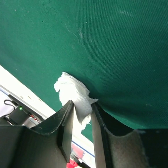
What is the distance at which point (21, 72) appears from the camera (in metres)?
0.227

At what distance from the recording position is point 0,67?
0.302 metres

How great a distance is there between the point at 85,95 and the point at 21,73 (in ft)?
0.494

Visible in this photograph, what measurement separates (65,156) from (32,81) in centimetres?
16.5

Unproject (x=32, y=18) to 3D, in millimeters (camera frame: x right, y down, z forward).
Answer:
(-39, -50, 104)

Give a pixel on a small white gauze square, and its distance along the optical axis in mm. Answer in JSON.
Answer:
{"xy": [73, 91], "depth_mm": 132}

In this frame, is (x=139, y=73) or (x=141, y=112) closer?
(x=139, y=73)

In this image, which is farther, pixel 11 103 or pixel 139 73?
pixel 11 103

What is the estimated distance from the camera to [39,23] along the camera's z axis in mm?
103

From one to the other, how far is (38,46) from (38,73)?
0.059 meters

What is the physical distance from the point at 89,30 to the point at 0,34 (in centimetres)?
13.6

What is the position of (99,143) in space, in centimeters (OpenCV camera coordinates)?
(0.9, 3.5, 7.9)

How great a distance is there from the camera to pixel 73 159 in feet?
3.317

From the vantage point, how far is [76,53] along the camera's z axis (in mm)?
103

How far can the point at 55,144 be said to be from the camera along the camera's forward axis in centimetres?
6.0

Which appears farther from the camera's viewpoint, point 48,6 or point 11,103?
point 11,103

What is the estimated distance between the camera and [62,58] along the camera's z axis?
0.120 meters

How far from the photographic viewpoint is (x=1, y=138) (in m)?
0.031
